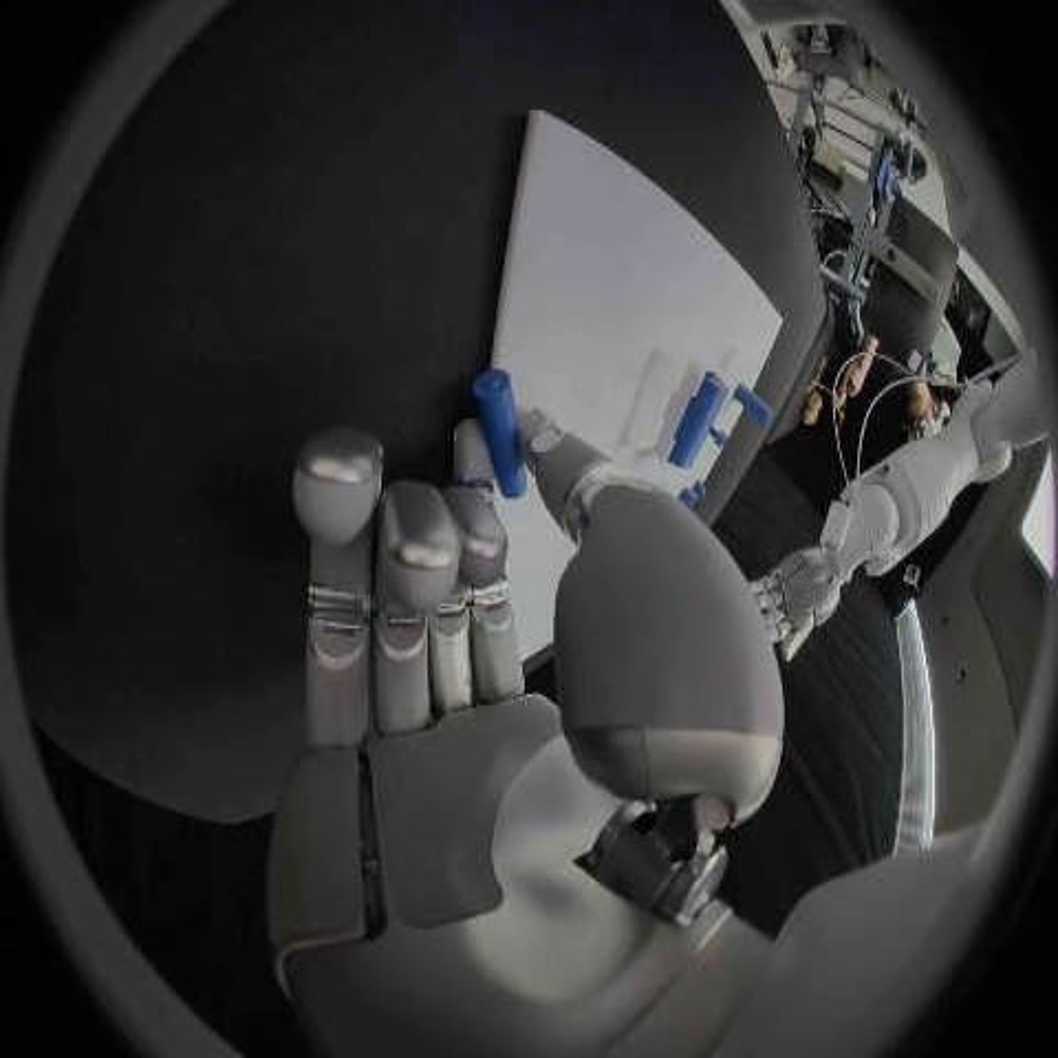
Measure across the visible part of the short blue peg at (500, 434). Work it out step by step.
Actual size ≈ 5.4 cm
Opposite edges: (488, 371), (514, 499)
Size in pixels = sqrt((514 - 488)^2 + (499 - 371)^2) = 131 px
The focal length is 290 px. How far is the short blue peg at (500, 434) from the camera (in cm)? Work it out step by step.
Depth = focal length * actual size / size in pixels = 290 * 5.4 / 131 = 12.0 cm
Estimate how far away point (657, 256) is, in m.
0.12
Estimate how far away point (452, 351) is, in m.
0.10
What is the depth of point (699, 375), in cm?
20.1
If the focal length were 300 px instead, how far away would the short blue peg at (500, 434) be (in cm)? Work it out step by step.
Depth = focal length * actual size / size in pixels = 300 * 5.4 / 131 = 12.4 cm
